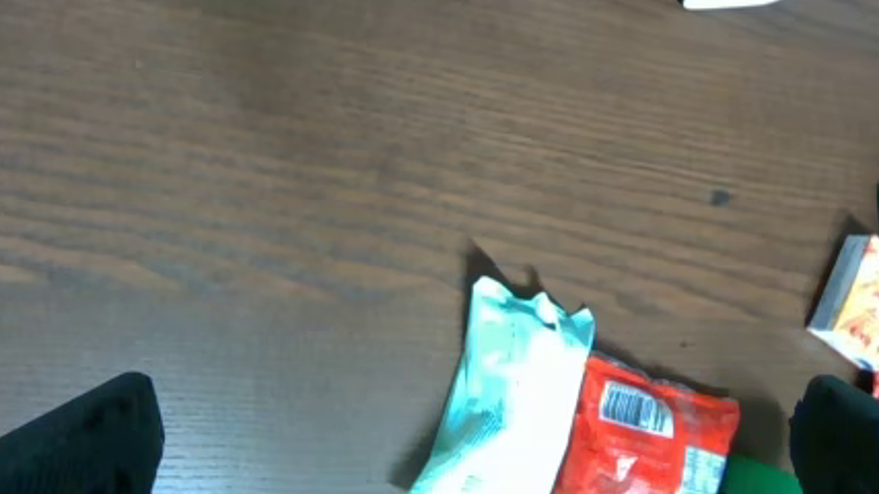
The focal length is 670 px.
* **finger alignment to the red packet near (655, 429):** Right: 0.101 m and down: 0.212 m
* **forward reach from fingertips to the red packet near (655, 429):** 0.195 m
